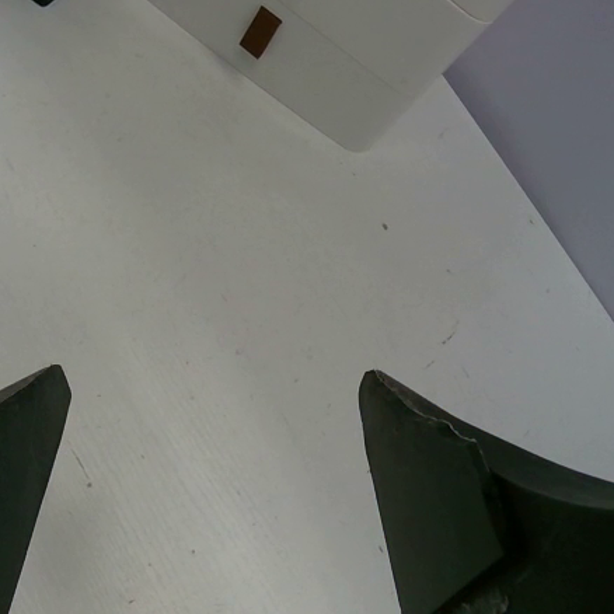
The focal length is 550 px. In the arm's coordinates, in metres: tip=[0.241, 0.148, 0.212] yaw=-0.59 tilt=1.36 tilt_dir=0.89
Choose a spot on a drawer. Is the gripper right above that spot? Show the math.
Drawer: at (302, 67)
Going straight down, the gripper lands at: (84, 486)
Offset right in the picture ≈ 0.123 m
Offset up in the picture ≈ 0.338 m
Picture right, in the arm's axes = (cos(yaw), sin(yaw)) = (cos(-0.59), sin(-0.59)) = (0.831, -0.556)
Picture up, in the arm's axes = (-sin(yaw), cos(yaw)) = (0.556, 0.831)
Move = offset right × picture right + offset up × picture up = 0.123 × (0.831, -0.556) + 0.338 × (0.556, 0.831) = (0.290, 0.212) m
New position = tip + move = (0.241, 0.148) + (0.290, 0.212) = (0.531, 0.360) m
Length of the move = √(0.290² + 0.212²) = 0.359 m
Lined up (within 0.02 m)? 0.359 ≥ 0.02, so no
